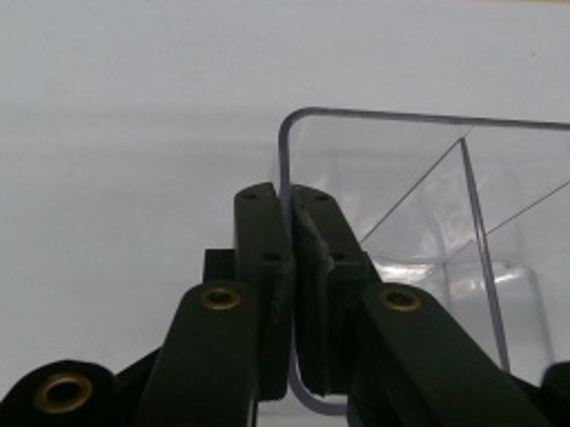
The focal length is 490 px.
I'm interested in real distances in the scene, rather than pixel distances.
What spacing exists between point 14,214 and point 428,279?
0.563 feet

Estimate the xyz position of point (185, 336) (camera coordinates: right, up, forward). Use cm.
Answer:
(-1.4, -1.7, 6.6)

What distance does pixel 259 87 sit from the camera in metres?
0.223

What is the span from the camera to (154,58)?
21.9 centimetres

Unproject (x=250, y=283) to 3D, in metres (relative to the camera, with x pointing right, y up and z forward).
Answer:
(-0.006, -0.012, 0.084)

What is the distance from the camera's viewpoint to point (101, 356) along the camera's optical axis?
172 millimetres

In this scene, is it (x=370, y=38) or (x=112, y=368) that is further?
(x=370, y=38)

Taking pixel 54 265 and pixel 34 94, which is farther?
pixel 34 94

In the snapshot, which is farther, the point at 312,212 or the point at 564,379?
the point at 312,212

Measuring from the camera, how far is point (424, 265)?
212 mm

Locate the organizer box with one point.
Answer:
(488, 232)

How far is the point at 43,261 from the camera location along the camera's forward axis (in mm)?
180

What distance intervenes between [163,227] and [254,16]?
0.379 feet

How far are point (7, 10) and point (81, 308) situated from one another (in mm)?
145

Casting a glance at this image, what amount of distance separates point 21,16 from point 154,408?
0.223m

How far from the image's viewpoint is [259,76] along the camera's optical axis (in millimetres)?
225

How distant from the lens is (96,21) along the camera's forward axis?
8.67 inches

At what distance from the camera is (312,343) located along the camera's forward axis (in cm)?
8.7
